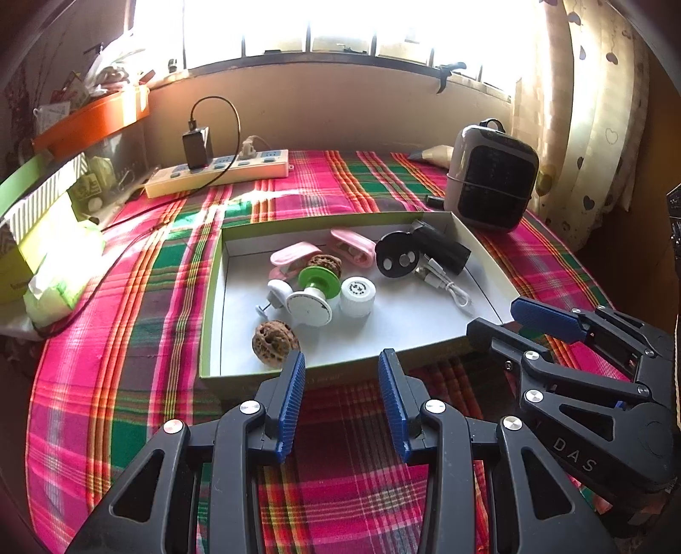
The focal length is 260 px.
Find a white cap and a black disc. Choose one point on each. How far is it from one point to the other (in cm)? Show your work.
White cap: at (357, 292), depth ≈ 19.7 cm
Black disc: at (396, 260), depth ≈ 23.0 cm
Gap in the image plane ≈ 4.7 cm
Depth gap = 23.0 - 19.7 = 3.3 cm
Distance = √(gap in the image plane² + depth gap²) = √(4.7² + 3.3²) = 5.7 cm
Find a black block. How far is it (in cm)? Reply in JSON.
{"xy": [442, 249], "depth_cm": 23.5}
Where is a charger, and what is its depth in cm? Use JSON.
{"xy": [198, 148], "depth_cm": 33.1}
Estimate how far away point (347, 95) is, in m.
0.455
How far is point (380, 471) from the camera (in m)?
0.128
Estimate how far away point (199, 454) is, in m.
0.063
